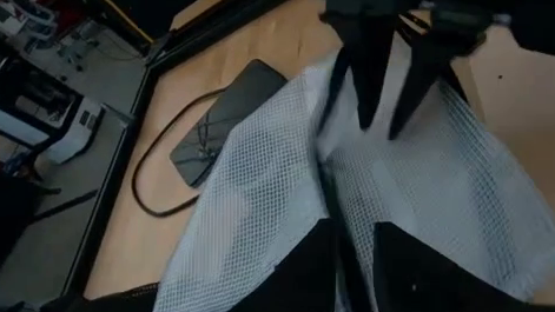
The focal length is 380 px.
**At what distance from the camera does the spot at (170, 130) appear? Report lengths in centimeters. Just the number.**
55.8

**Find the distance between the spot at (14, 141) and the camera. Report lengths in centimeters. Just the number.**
346.9

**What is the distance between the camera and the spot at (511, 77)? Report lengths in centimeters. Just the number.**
26.6

